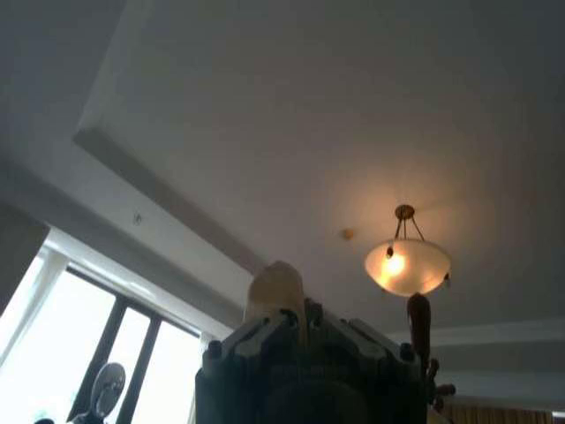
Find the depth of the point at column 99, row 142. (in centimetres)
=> about 230cm
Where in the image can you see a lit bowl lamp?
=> column 406, row 265
